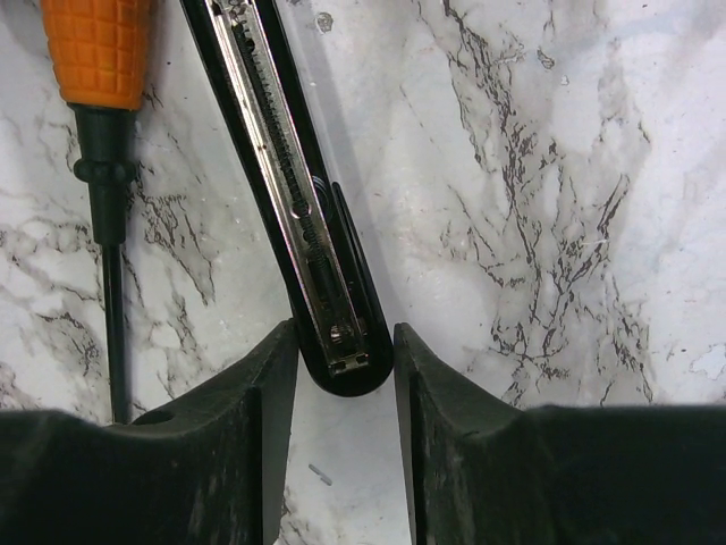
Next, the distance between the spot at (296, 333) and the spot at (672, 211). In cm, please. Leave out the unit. 14.2
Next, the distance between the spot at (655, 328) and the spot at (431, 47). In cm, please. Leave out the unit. 13.5
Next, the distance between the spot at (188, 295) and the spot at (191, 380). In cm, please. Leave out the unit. 3.3
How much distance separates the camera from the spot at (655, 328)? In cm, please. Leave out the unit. 17.2
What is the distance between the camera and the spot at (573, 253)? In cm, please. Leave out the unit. 16.3
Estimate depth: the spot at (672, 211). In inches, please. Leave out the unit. 6.3
